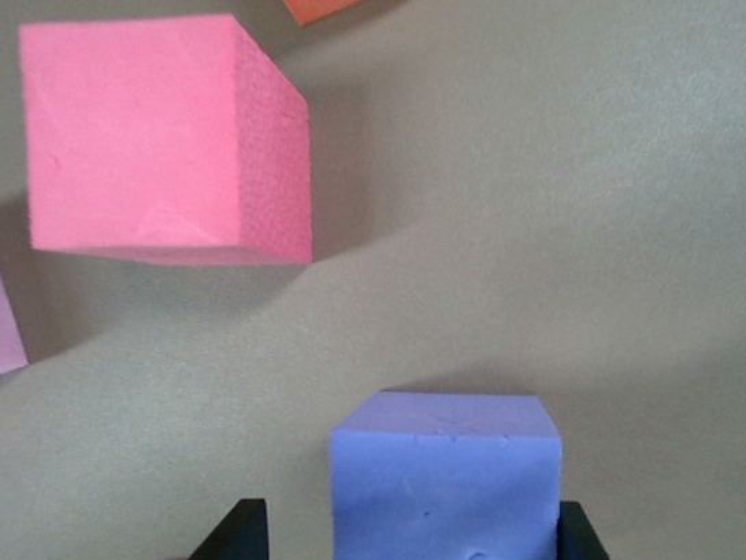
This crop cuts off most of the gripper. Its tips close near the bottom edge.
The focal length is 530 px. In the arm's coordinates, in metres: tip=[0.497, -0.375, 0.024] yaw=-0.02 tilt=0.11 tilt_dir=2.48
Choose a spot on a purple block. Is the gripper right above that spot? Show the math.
Purple block: at (445, 526)
Going straight down, the gripper lands at: (408, 535)
Error right in the image ≈ 0.015 m
Error up in the image ≈ 0.014 m
Image right, in the arm's axes = (cos(yaw), sin(yaw)) = (cos(-0.02), sin(-0.02)) = (1.000, -0.020)
Image up, in the arm's axes = (-sin(yaw), cos(yaw)) = (0.020, 1.000)
Move = error right * image right + error up * image up = 0.015 * (1.000, -0.020) + 0.014 * (0.020, 1.000) = (0.015, 0.014) m
New position = tip + move = (0.497, -0.375) + (0.015, 0.014) = (0.512, -0.361) m
Length of the move = sqrt(0.015^2 + 0.014^2) = 0.021 m
Lined up (within 0.02 m)? 0.021 >= 0.02, so no
